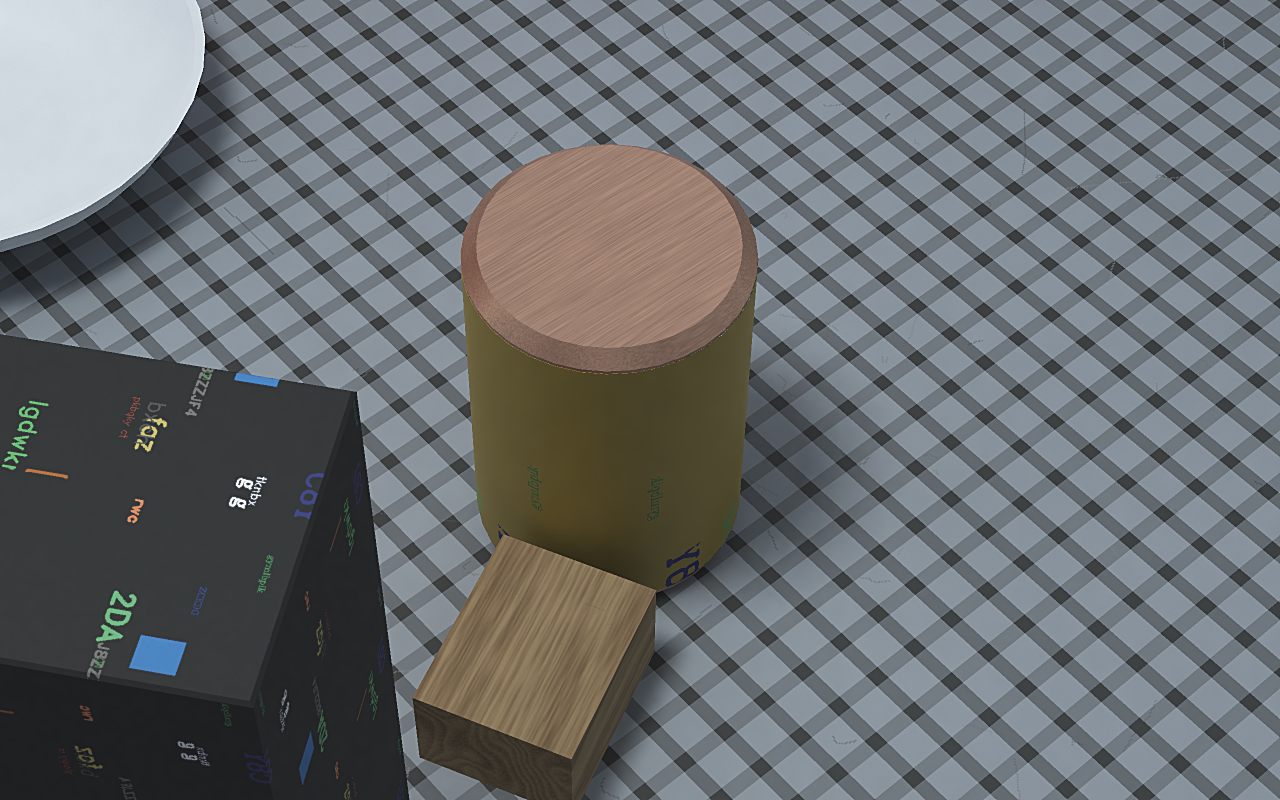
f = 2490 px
how far away is the spot at pixel (x=465, y=270) from the camera in this shot -> ~61.5 centimetres
how far away is the spot at pixel (x=1222, y=25) from the camera in this shot -> ~82.1 centimetres
how far away is the block seen at (x=535, y=673) from the camera in this shot -> ~63.4 centimetres
